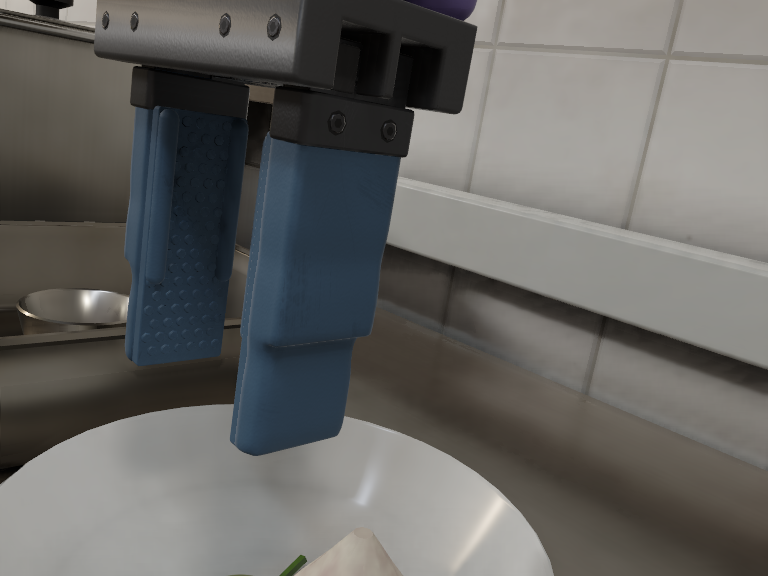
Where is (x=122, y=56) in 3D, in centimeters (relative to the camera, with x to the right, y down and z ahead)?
(-6.7, -5.9, 17.9)

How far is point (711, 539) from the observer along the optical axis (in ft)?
1.25

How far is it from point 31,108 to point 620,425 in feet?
1.84

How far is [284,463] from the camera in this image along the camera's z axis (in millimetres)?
296

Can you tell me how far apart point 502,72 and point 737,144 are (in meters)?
0.21

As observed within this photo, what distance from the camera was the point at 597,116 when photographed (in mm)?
560

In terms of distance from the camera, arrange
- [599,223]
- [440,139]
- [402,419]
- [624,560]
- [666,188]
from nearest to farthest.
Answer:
[624,560] → [402,419] → [666,188] → [599,223] → [440,139]

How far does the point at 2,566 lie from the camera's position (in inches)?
7.79

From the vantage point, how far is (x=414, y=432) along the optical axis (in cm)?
45.4

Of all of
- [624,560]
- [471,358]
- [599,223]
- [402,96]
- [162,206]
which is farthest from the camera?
[471,358]

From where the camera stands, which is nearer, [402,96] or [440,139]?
[402,96]

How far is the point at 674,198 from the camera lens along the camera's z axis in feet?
1.71

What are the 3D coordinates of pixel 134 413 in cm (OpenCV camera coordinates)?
(-13.3, 6.7, 37.2)

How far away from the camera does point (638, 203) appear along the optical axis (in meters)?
0.54

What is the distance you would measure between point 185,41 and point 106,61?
560mm

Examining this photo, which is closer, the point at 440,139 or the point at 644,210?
the point at 644,210

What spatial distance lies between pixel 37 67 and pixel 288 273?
1.876ft

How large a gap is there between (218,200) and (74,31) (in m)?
0.51

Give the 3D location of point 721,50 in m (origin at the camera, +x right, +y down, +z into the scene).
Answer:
(0.239, -0.168, 0.492)

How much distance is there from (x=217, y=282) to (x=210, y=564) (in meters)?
0.11

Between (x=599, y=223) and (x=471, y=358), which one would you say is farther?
(x=471, y=358)

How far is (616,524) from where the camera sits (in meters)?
0.38

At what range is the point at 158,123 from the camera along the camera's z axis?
0.19 metres
